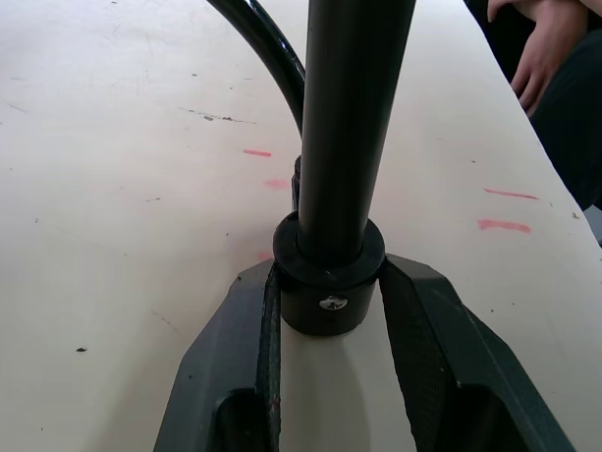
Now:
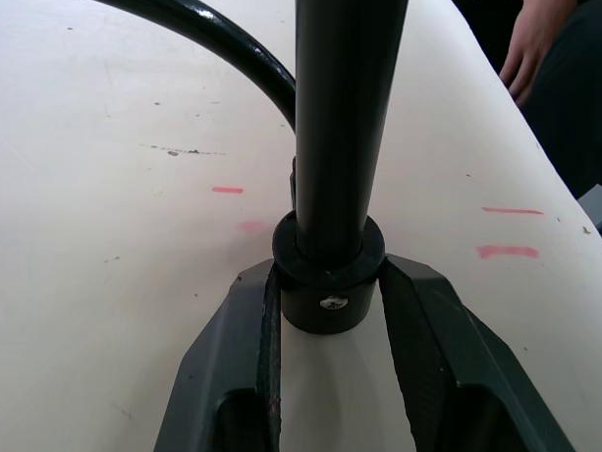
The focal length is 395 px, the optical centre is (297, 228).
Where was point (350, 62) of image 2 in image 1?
on the gripper
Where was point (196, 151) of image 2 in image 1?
[230, 118]
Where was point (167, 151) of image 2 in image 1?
[203, 116]
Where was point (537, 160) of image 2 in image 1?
[537, 154]
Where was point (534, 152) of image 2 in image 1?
[535, 148]
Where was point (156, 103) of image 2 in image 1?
[193, 74]
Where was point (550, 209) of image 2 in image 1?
[545, 196]
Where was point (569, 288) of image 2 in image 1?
[555, 260]
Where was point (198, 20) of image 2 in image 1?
moved
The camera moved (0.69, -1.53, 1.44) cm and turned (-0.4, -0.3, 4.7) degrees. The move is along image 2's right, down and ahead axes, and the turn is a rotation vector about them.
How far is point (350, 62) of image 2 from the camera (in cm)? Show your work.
Match in image 1: it moves with the camera, so can't triangulate
Depth ≈ 5.8 cm
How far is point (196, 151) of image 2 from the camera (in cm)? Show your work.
Match in image 1: (230, 118)
Lens distortion: small
Without the rotation = (230, 118) rotated by (0.4, 0.3, -4.7) degrees = (223, 121)
Shift in y = 121 - 151 = -30 px
Pixels from centre = 121 - 228 = -107 px
Depth = (focal length · move down - pixels from centre · move ahead) / shift = (395 · (-1.53) - (-107) · 1.44) / (-30) = (-604.35 - (-154.08)) / (-30) = -450.27 / (-30) = 15.0 cm
